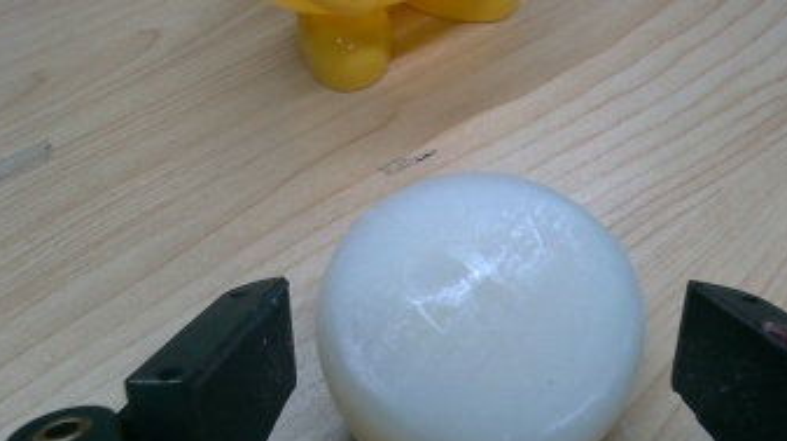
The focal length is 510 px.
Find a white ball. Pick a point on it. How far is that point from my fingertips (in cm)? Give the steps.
Where the fingertips would meet: at (477, 314), depth ≈ 11.4 cm
White ball: at (482, 327), depth ≈ 9.2 cm
Ahead = object depth - fingertip depth = 9.2 - 11.4 = -2.2 cm
Right of the fingertips ≈ -0.1 cm
Down from the fingertips ≈ 0.1 cm
Total distance = √(ahead² + right² + down²) = √((-2.2)² + (-0.1)² + 0.1²) = 2.2 cm
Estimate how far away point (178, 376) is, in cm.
6.4
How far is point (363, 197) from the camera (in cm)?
15.4
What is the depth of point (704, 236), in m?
0.145
